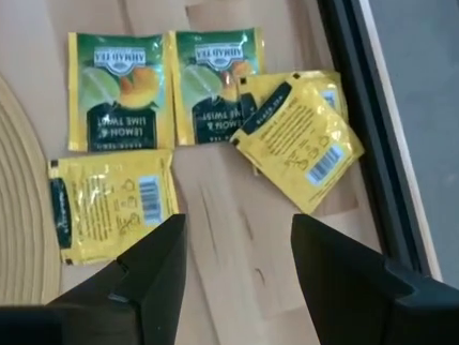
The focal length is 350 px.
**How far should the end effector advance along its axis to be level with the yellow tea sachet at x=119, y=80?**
That'd be 12.9 cm.

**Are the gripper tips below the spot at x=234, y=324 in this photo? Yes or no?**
No.

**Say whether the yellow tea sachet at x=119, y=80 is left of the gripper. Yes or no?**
Yes.

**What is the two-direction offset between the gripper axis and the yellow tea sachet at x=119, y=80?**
The gripper should go 7.0 cm to the left and 3.3 cm up.

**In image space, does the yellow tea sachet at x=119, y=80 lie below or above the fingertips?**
In the camera image, the yellow tea sachet at x=119, y=80 is above the fingertips.

